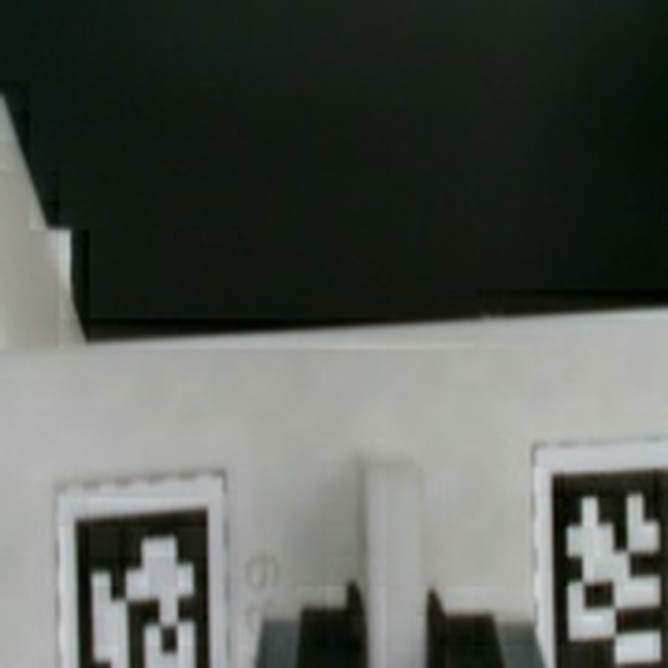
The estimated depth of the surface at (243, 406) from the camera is 11.0 cm.
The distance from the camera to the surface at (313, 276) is 13.6 cm.
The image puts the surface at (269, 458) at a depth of 11.0 cm.
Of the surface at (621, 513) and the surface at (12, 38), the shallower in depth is the surface at (621, 513).
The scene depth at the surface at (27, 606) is 10.9 cm.
